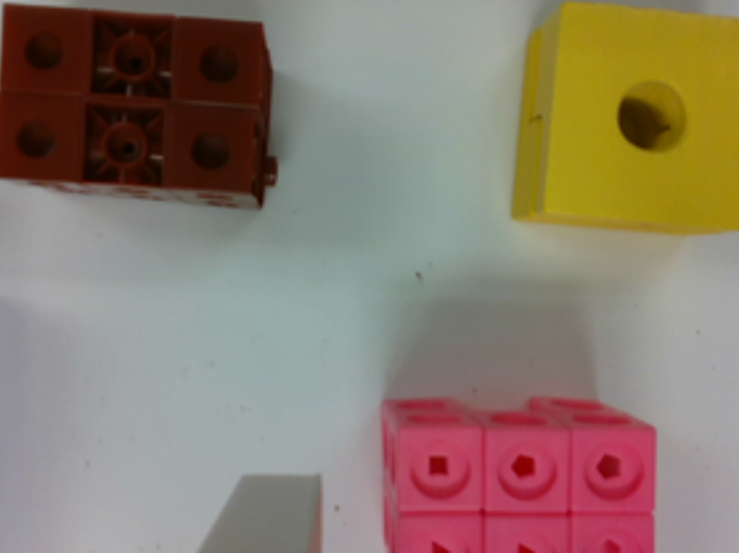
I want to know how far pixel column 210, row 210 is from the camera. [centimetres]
roughly 21.8 centimetres
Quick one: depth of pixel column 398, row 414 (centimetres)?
roughly 20.0 centimetres
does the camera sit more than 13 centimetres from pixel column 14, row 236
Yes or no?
yes
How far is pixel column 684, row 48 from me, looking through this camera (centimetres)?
roughly 19.7 centimetres
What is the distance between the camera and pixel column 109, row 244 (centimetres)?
roughly 21.6 centimetres
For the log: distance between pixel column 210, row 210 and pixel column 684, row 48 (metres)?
roughly 0.125 metres
